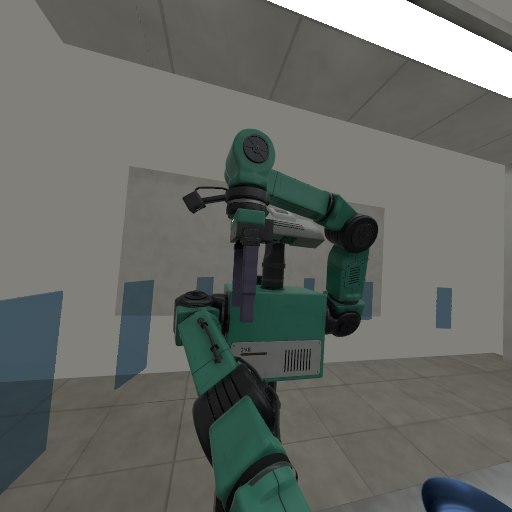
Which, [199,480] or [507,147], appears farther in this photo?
[507,147]

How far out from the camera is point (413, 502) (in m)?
0.42

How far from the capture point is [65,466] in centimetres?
121.5

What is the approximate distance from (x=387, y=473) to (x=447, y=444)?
708 mm

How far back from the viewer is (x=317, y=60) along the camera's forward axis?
74.22 inches

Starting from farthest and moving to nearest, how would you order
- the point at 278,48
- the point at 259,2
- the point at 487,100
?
1. the point at 487,100
2. the point at 278,48
3. the point at 259,2

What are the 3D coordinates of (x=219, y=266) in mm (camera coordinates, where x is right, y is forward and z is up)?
(-917, 4883, -264)

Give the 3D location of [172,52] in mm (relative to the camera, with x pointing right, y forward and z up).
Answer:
(-817, 1902, 1990)

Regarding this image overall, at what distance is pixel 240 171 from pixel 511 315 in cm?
523.1

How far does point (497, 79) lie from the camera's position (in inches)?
69.50

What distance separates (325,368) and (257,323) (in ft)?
8.98

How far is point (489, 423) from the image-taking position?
1.82 meters

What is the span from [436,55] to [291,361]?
2632 mm

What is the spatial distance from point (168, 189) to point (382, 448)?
5360 mm

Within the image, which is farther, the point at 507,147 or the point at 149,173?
the point at 149,173

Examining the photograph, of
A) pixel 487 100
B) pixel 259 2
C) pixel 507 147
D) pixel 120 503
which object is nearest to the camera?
pixel 120 503

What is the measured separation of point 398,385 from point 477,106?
3418 mm

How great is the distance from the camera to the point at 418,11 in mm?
1349

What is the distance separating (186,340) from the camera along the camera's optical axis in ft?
1.12

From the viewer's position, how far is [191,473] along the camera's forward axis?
1.22 metres

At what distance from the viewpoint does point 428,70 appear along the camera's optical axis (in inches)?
75.12

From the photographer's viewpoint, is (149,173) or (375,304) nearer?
(149,173)

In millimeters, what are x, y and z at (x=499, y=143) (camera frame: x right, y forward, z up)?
(3574, 2854, 1651)
